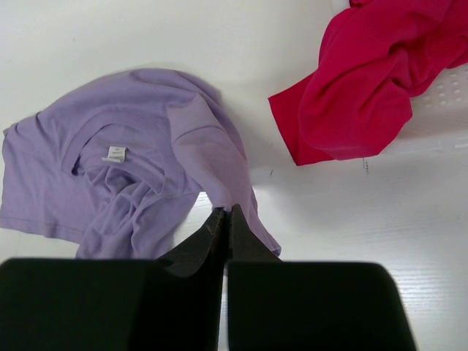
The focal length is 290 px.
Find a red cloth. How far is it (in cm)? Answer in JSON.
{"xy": [385, 49], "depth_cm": 23.3}
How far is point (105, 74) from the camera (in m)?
0.429
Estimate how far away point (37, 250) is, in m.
0.462
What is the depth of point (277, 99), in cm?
37.4
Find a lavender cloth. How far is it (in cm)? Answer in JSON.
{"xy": [122, 210], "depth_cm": 38.9}
